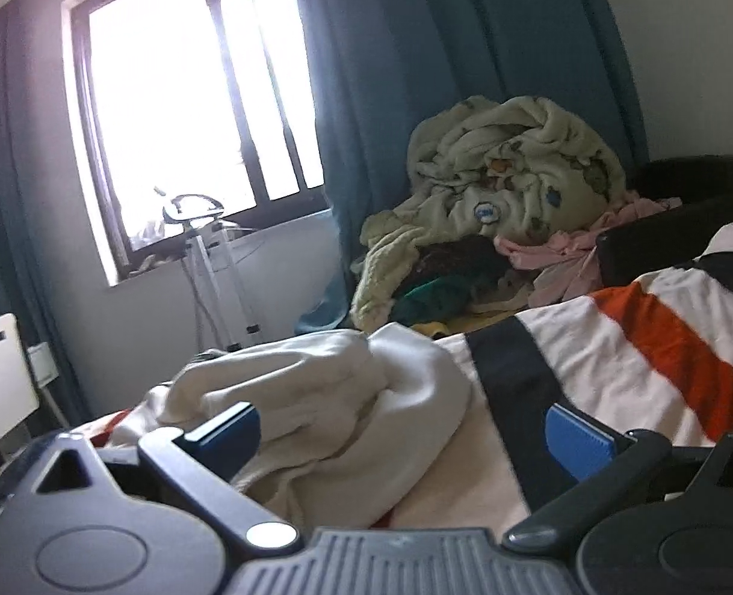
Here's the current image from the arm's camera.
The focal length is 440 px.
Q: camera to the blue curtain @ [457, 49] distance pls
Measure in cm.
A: 151.4 cm
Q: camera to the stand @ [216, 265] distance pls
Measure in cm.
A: 163.4 cm
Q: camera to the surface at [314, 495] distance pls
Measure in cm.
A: 37.6 cm
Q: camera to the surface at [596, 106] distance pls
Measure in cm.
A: 151.0 cm
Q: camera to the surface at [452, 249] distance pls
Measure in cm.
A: 129.8 cm
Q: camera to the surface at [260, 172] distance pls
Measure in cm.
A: 179.2 cm
